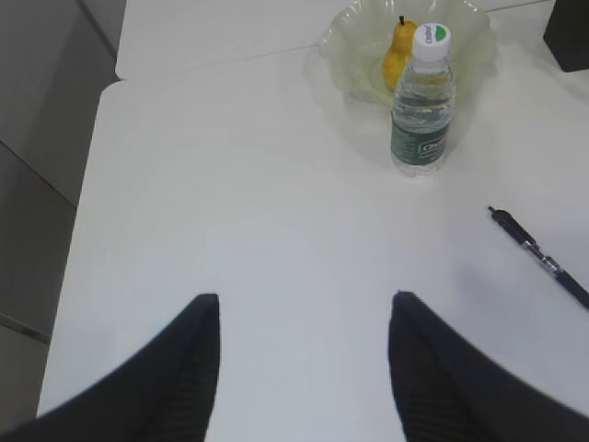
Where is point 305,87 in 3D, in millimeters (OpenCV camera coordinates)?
(14, -168, 639)

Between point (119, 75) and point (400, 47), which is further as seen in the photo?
point (119, 75)

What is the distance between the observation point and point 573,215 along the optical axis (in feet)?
1.56

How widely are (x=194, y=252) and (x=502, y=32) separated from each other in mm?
511

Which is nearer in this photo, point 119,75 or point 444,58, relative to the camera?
point 444,58

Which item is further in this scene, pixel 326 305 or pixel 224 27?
pixel 224 27

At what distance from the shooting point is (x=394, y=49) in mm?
561

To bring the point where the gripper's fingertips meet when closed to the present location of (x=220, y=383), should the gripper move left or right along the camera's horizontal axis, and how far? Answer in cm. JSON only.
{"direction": "left", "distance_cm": 7.4}

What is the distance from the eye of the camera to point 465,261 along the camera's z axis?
1.529 feet

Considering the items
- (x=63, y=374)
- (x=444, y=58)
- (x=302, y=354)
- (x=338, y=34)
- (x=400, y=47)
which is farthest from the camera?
(x=338, y=34)

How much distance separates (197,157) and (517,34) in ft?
1.54

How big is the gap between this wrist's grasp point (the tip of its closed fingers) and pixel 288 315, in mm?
354

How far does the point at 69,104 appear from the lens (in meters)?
1.24

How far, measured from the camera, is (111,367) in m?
0.47

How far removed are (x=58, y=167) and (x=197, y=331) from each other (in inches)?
51.46

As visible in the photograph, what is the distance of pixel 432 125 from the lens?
1.488 ft

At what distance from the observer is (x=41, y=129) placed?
116.0 centimetres

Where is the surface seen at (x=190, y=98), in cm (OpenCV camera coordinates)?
(-15.3, -15.8, 66.4)

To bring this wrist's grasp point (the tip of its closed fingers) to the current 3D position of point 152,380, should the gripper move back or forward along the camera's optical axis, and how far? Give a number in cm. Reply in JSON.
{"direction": "back", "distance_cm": 4.3}

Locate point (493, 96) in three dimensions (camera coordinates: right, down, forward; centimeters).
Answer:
(25.1, -13.8, 57.5)

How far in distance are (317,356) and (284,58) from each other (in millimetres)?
438

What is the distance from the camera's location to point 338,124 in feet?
1.94

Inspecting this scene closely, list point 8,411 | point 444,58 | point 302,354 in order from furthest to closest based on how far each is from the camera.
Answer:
point 8,411 > point 302,354 > point 444,58

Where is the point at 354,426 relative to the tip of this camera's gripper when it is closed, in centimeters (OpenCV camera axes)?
(5.0, 16.3, 28.2)

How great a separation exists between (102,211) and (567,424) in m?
0.58

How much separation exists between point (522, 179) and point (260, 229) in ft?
0.98

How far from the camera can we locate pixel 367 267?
47.9 centimetres
